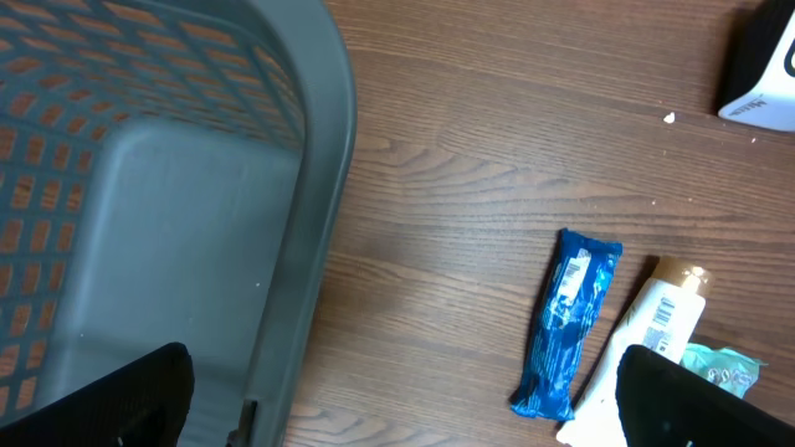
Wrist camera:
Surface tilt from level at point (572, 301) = 9 degrees
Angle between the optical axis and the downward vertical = 1 degree
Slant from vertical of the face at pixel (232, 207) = 90 degrees
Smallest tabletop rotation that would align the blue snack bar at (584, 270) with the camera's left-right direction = 72 degrees
